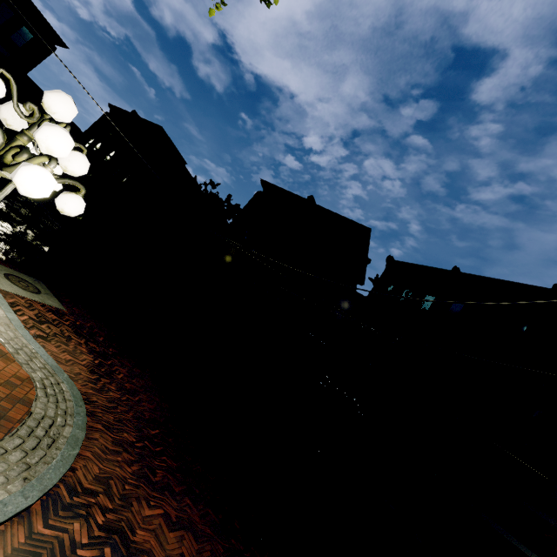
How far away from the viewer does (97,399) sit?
20.2 feet

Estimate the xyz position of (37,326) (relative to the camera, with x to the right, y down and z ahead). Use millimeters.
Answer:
(-6197, 1244, 7172)

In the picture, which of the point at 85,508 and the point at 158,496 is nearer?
the point at 85,508

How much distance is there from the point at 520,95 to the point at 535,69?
19.5ft

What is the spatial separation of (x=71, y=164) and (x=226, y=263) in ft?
72.4

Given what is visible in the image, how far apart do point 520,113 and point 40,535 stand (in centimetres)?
10783

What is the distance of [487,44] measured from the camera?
76125 mm

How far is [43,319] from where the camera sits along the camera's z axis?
773cm

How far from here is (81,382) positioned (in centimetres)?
630

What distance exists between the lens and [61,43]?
29.6 m

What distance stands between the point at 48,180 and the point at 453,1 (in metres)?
120

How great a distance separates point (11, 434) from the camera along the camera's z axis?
155 inches

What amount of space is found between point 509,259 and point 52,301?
9368 centimetres

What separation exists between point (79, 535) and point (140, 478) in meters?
1.60

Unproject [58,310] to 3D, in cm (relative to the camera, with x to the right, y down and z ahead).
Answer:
(-710, 103, 900)

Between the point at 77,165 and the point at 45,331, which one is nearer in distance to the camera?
the point at 77,165

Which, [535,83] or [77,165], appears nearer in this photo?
[77,165]

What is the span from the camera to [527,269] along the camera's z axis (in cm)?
7069

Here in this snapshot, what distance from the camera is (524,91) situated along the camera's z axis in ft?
240

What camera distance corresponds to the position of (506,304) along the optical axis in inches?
119

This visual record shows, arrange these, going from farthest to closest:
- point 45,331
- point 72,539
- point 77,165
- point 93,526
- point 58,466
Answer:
point 45,331 → point 58,466 → point 93,526 → point 72,539 → point 77,165

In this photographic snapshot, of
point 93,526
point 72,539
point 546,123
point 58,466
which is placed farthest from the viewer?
point 546,123

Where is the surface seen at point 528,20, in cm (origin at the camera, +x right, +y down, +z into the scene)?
(6351, -6550, 7069)
